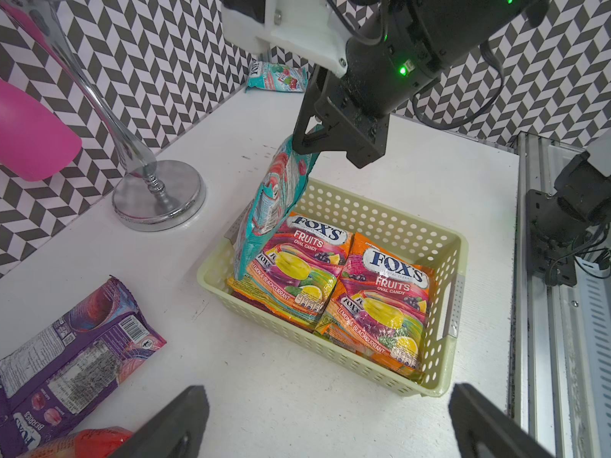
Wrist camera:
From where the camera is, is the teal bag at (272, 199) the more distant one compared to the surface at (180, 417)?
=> yes
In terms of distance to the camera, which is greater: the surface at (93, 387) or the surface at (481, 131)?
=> the surface at (481, 131)
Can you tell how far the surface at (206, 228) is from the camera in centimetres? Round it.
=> roughly 44 cm
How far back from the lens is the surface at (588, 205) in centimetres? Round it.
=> roughly 34 cm
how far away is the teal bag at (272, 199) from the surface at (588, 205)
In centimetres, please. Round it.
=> roughly 43 cm
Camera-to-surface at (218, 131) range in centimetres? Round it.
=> roughly 59 cm
